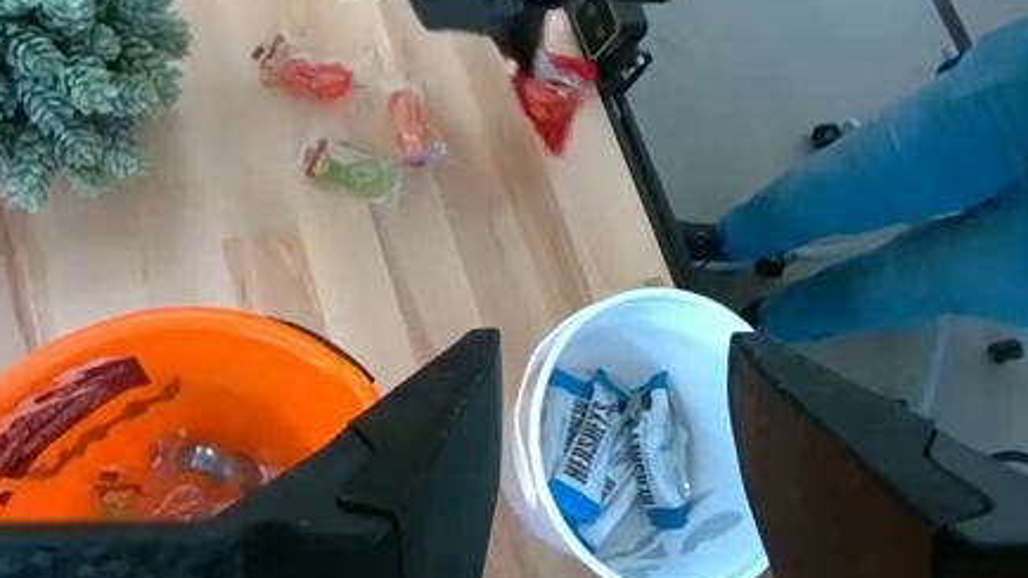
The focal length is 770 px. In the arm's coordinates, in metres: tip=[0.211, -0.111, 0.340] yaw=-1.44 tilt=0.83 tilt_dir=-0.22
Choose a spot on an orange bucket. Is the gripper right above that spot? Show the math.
Orange bucket: pixel (219, 375)
Spot straight below the gripper: (347, 515)
Error right in the picture ~ -0.070 m
Error up in the picture ~ 0.052 m
Picture right, in the arm's axes = (cos(yaw), sin(yaw)) = (cos(-1.44), sin(-1.44)) = (0.130, -0.991)
Picture up, in the arm's axes = (-sin(yaw), cos(yaw)) = (0.991, 0.130)
Move = error right * picture right + error up * picture up = -0.070 * (0.130, -0.991) + 0.052 * (0.991, 0.130) = (0.042, 0.076) m
Goal = tip + move = (0.211, -0.111) + (0.042, 0.076) = (0.253, -0.035) m
Distance to move = sqrt(0.042**2 + 0.076**2) = 0.087 m
Lined up (within 0.02 m)? 0.087 >= 0.02, so no
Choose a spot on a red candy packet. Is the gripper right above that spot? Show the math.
Red candy packet: pixel (555, 84)
Spot straight below the gripper: (347, 515)
Error right in the picture ~ 0.105 m
Error up in the picture ~ 0.272 m
Picture right, in the arm's axes = (cos(yaw), sin(yaw)) = (cos(-1.44), sin(-1.44)) = (0.130, -0.991)
Picture up, in the arm's axes = (-sin(yaw), cos(yaw)) = (0.991, 0.130)
Move = error right * picture right + error up * picture up = 0.105 * (0.130, -0.991) + 0.272 * (0.991, 0.130) = (0.283, -0.069) m
Goal = tip + move = (0.211, -0.111) + (0.283, -0.069) = (0.494, -0.180) m
Distance to move = sqrt(0.283**2 + (-0.069)**2) = 0.291 m
Lined up (within 0.02 m)? 0.291 >= 0.02, so no
